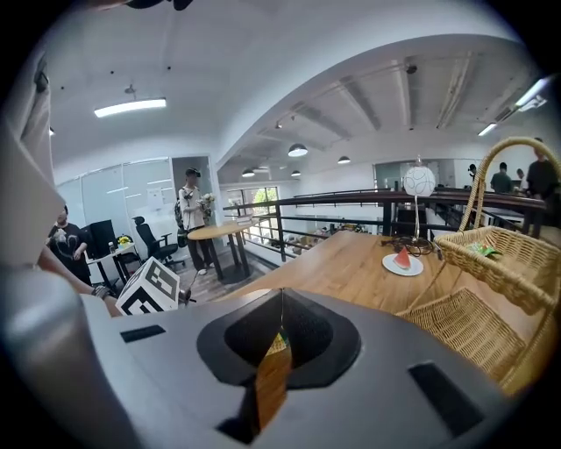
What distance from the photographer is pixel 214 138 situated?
9.169 ft

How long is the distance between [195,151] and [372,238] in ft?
12.054

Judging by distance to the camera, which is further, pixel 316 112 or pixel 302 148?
pixel 316 112

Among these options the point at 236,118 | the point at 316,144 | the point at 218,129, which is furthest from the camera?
the point at 316,144

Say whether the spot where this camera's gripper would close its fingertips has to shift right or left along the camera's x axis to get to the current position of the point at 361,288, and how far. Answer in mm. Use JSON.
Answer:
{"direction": "right", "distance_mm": 241}

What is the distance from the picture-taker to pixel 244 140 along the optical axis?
6.909ft

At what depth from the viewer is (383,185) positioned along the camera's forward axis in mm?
5412

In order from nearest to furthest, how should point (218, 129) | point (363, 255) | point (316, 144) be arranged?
point (363, 255) → point (218, 129) → point (316, 144)

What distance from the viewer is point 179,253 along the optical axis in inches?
98.31

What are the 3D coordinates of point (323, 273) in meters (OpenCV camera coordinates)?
(0.148, 0.176, 0.451)

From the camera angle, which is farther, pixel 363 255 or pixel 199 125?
pixel 199 125

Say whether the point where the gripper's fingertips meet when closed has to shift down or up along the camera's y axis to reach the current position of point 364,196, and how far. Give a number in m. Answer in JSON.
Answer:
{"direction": "up", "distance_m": 0.268}

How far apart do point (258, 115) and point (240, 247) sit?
185.4 cm

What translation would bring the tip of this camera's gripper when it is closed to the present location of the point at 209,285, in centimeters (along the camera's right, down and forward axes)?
(-101.2, 81.4, 154.3)

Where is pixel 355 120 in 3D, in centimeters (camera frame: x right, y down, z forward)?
(275.6, -389.3, 386.0)

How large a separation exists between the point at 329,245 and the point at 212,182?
3274mm

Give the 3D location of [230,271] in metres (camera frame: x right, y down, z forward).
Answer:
(-0.834, 0.760, 1.992)

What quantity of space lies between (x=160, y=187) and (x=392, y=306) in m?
3.646

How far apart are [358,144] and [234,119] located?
5.776 metres

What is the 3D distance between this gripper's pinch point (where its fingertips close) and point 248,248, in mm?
2581

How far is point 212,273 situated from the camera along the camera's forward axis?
1.970 metres

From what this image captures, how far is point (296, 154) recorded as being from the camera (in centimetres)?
332.7

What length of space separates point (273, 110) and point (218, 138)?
6.836 ft

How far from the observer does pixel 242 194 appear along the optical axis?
6563 mm

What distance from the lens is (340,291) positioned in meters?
0.345

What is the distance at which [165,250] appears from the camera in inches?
76.38
